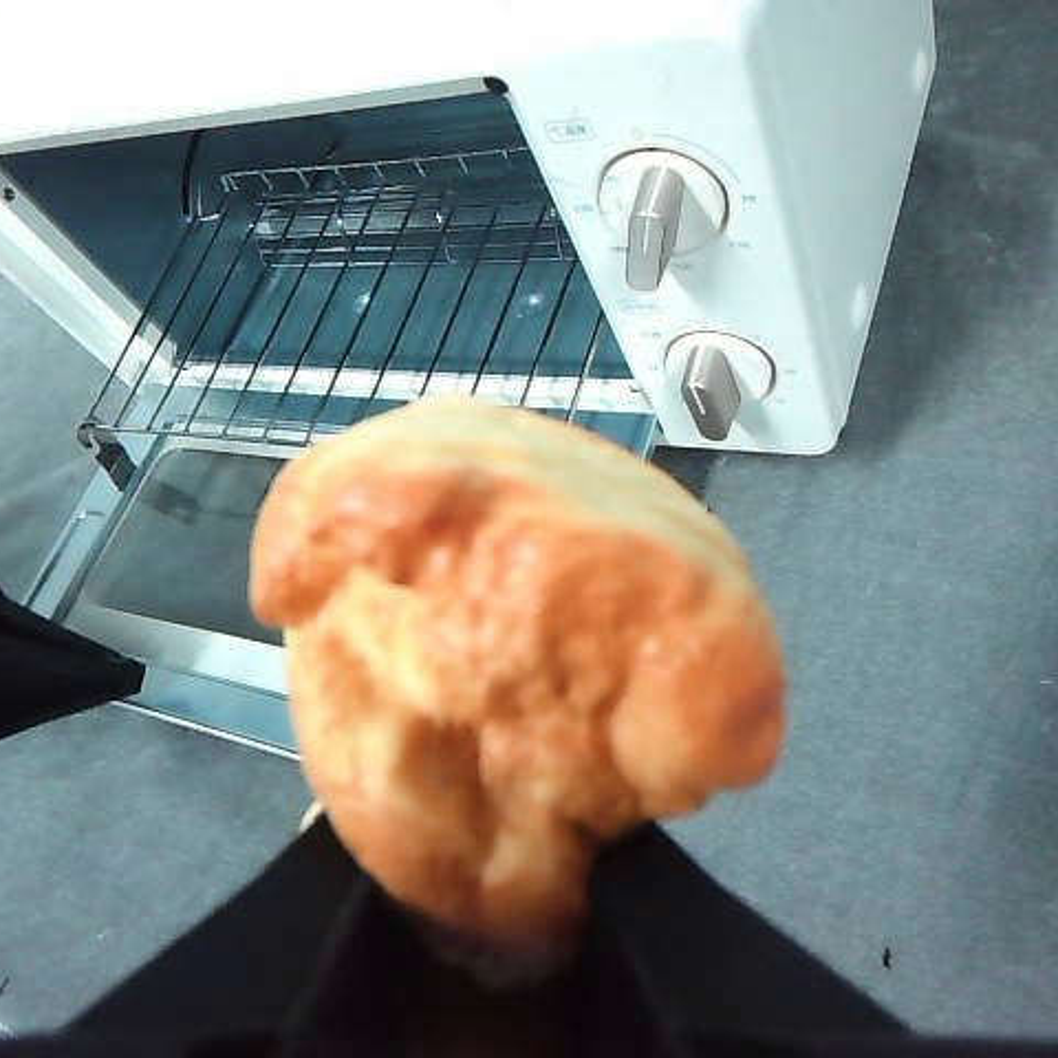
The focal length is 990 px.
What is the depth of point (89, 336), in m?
0.494
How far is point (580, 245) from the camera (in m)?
0.304
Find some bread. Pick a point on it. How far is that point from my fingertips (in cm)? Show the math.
Where the fingertips would meet: at (484, 764), depth ≈ 12.3 cm
Bread: at (514, 682), depth ≈ 7.8 cm
Forward = object depth - fingertip depth = 7.8 - 12.3 = -4.5 cm
Right of the fingertips ≈ 0.2 cm
Down from the fingertips ≈ -1.7 cm
Total distance = √(forward² + right² + down²) = √((-4.5)² + 0.2² + (-1.7)²) = 4.8 cm
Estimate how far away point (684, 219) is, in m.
0.275
